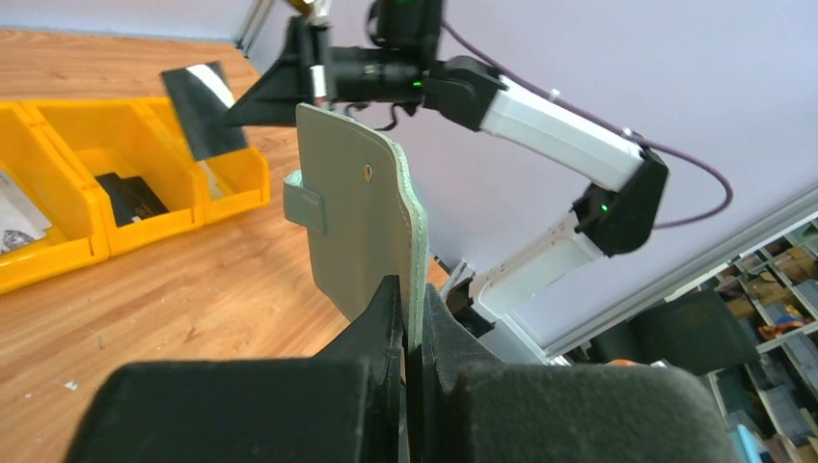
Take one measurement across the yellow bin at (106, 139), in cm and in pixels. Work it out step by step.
True span ≈ 18.5 cm
Edge pixels: (88, 100), (168, 236)
Apparent span = √((168 - 88)² + (236 - 100)²) = 158 px
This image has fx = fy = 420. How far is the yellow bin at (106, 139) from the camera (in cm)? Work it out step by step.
Depth = focal length · true span / apparent span = 420 · 18.5 / 158 = 49.2 cm
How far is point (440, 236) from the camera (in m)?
0.99
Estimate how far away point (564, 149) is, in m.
0.45
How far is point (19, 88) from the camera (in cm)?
52.5
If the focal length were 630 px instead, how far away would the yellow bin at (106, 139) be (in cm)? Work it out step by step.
Depth = focal length · true span / apparent span = 630 · 18.5 / 158 = 73.8 cm
